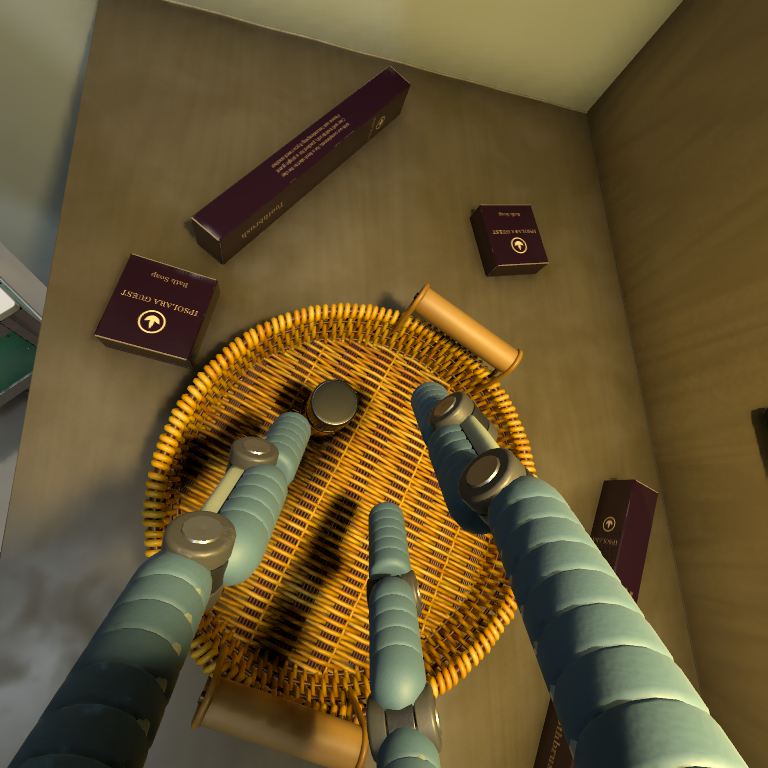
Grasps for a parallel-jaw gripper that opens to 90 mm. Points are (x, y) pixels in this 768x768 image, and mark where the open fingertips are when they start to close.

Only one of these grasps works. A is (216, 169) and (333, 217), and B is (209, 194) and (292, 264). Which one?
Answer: A

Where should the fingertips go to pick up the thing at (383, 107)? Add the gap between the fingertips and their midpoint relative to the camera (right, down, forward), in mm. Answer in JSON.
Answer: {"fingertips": [[270, 137], [351, 193]], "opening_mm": 66, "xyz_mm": [-50, -152, 287]}

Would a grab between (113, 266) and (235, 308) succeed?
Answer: Yes

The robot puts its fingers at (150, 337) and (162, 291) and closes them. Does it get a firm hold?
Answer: No

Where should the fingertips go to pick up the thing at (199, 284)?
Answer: [[129, 376], [190, 260]]

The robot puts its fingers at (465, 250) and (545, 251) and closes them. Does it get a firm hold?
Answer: Yes

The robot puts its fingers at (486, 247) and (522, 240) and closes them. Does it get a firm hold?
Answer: No

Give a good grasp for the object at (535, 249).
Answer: [[500, 203], [529, 286]]

